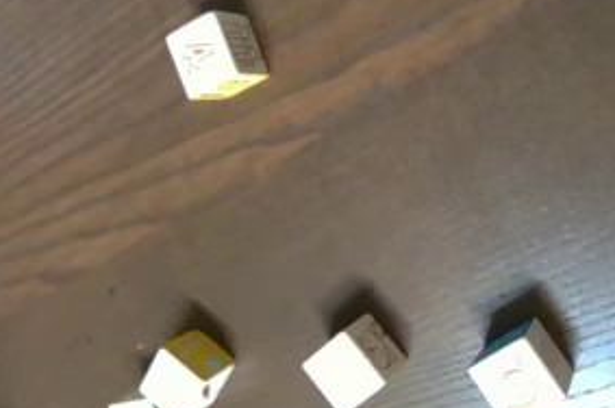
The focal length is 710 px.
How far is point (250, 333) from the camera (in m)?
0.369
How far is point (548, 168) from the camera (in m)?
0.298
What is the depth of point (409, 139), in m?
0.319
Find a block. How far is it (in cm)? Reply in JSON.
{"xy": [348, 367], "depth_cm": 31.7}
